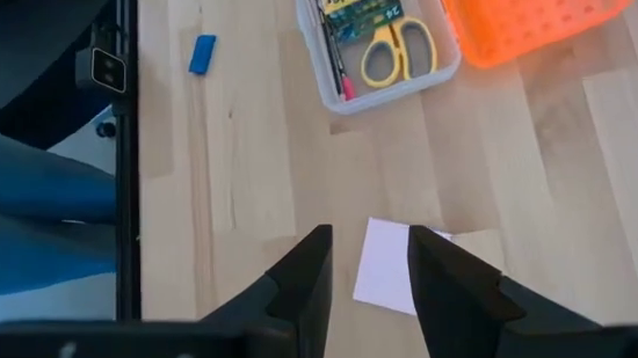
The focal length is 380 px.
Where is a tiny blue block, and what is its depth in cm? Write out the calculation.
Position in the image: (204, 42)
Edges: (197, 73), (208, 35)
Apparent span = sqrt((208 - 197)^2 + (73 - 35)^2) = 40 px
True span ≈ 4.8 cm
Distance from the camera = focal length * true span / apparent span = 380 * 4.8 / 40 = 45.6 cm
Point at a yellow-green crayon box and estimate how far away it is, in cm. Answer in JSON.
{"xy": [362, 6], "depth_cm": 36.5}
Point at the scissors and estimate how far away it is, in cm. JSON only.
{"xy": [388, 41], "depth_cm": 37.4}
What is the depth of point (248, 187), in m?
0.398
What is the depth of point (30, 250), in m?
0.795
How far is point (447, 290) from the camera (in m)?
0.074
